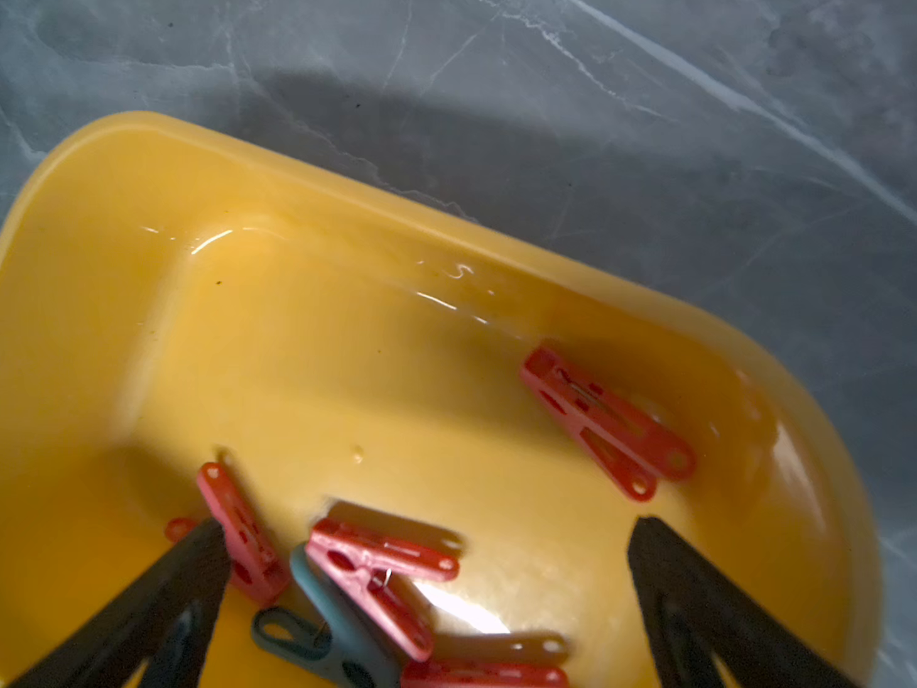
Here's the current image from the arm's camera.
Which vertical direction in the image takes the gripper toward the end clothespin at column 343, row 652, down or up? down
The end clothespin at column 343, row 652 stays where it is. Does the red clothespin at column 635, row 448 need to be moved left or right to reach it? left
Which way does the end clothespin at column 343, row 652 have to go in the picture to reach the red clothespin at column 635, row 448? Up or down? up
